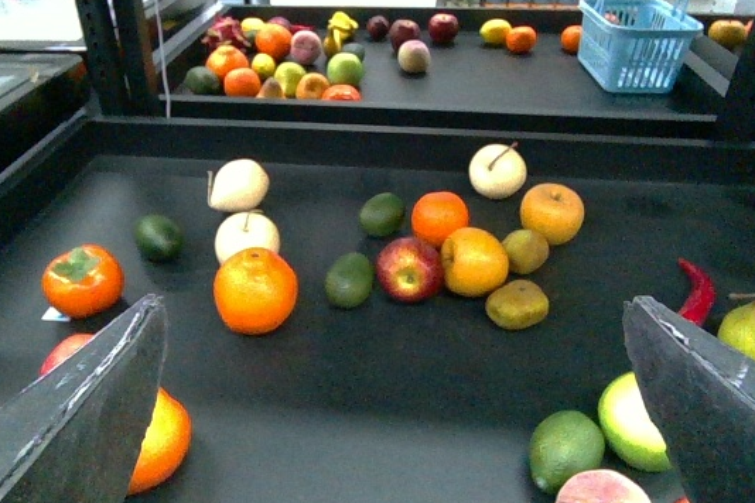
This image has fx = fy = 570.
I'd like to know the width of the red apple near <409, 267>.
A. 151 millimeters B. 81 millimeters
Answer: B
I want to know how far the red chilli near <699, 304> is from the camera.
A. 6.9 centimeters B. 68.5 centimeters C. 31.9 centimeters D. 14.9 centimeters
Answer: B
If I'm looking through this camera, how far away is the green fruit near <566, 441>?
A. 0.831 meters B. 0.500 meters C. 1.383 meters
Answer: B
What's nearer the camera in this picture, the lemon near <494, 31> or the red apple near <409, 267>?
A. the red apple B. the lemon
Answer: A
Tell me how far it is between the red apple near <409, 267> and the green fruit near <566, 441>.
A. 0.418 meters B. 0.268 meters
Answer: B
